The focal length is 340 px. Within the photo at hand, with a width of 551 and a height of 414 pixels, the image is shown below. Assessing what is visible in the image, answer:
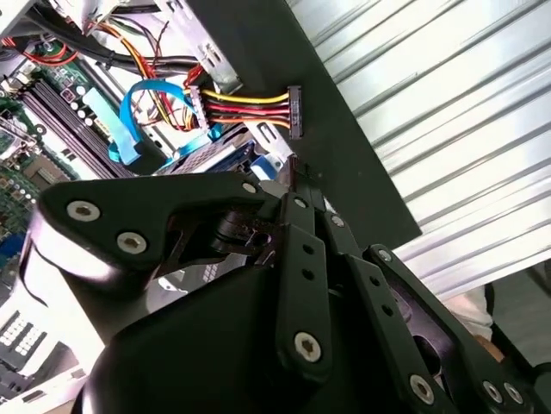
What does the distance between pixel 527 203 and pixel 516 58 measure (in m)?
0.167

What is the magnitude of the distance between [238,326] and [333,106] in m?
0.126

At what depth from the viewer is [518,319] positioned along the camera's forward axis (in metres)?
1.274

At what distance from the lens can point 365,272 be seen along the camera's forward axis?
0.322 feet

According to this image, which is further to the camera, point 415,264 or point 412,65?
point 415,264

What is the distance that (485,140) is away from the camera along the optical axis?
1.149 feet

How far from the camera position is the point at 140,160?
15.0 cm

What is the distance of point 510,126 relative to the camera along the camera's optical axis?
0.341m

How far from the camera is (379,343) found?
0.075 metres

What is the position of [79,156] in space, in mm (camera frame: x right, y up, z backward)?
(-201, 50, -348)

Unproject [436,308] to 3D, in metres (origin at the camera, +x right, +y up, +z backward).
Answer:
(0.050, -0.032, -0.105)

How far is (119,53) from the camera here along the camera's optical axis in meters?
0.267

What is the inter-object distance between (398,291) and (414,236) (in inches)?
3.93

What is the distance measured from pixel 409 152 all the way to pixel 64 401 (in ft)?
1.370

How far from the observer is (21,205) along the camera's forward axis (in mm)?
388

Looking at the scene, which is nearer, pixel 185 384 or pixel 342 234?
pixel 185 384

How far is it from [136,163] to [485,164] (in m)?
0.359

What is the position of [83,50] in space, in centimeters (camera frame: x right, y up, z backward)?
(-14.2, 11.5, -25.2)

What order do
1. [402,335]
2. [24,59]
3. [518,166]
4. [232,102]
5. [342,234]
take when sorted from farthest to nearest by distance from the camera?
[518,166] → [24,59] → [232,102] → [342,234] → [402,335]

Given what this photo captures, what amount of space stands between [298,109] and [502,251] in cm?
39.2

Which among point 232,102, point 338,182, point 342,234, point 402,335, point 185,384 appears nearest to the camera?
point 185,384

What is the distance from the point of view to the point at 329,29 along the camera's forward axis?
303 millimetres

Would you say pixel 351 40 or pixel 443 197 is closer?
pixel 351 40
